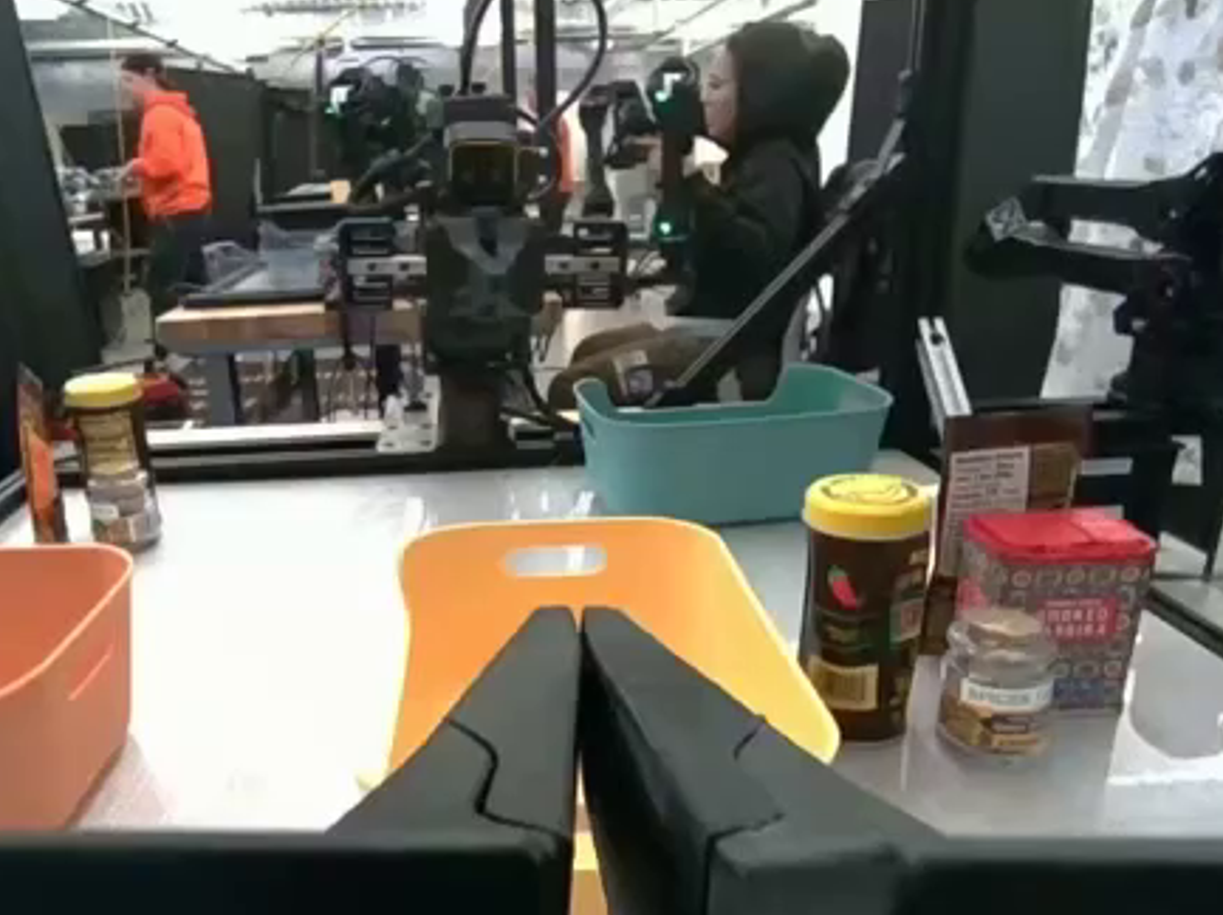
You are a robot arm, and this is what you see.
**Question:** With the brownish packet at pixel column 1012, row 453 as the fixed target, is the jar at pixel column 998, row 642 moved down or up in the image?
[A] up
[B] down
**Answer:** A

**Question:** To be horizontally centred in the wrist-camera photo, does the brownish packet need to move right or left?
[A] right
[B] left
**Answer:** B

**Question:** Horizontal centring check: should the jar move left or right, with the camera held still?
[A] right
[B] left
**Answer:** B

